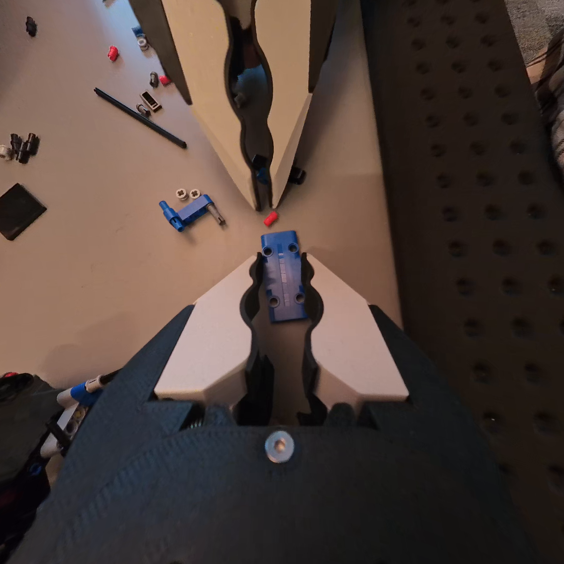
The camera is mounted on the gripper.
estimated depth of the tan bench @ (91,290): 155 mm
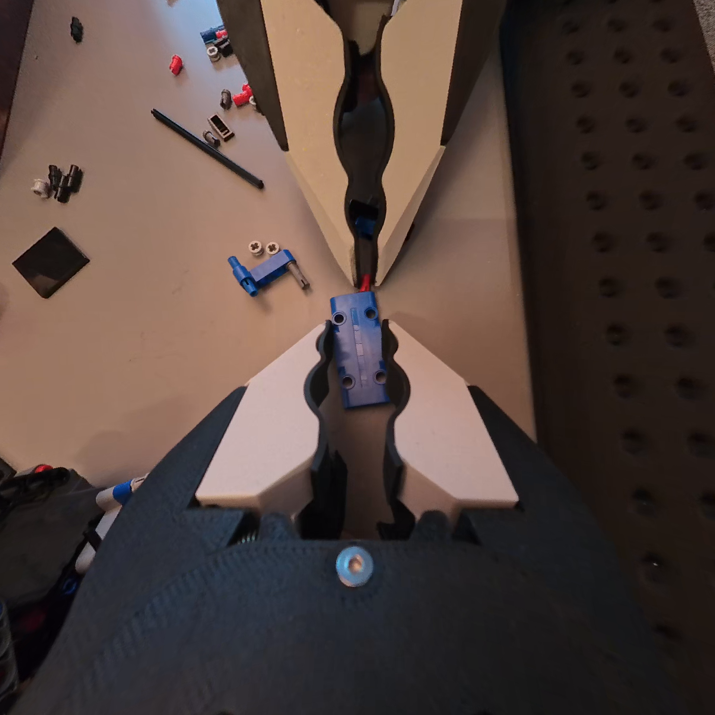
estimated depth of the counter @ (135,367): 157 mm
